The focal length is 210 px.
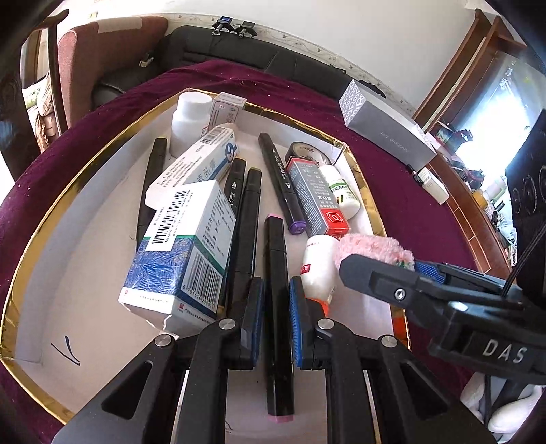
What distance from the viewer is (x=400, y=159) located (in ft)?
1.63

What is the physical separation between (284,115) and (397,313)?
0.804 feet

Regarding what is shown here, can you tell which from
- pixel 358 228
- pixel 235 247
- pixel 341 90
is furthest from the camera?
pixel 341 90

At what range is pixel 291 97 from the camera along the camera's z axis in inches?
17.05

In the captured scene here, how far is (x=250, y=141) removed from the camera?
0.24 metres

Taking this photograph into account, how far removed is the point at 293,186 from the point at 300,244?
0.188ft

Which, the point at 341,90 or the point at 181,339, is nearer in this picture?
the point at 181,339

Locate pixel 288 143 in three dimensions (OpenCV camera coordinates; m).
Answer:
(0.019, -0.113, 0.256)

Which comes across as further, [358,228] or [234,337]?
[358,228]

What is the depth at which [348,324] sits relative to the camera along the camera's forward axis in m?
0.14

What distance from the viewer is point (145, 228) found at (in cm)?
11.0

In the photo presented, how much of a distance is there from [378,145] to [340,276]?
51.0 cm

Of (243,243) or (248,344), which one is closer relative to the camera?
(248,344)

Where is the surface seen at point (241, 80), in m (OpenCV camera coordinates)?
(-0.069, -0.325, 0.363)

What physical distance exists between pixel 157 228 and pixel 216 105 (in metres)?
0.16

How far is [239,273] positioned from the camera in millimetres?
121

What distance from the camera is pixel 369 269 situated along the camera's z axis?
0.10 metres

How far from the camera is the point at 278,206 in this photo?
185 millimetres

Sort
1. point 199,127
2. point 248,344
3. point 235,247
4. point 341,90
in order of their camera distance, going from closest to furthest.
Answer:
point 248,344
point 235,247
point 199,127
point 341,90

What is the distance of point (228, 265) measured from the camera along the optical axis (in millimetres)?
119

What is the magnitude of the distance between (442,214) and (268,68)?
4.311 feet

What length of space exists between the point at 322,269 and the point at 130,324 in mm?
121

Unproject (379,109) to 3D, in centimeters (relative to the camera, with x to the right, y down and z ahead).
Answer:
(25.1, -28.8, 39.2)
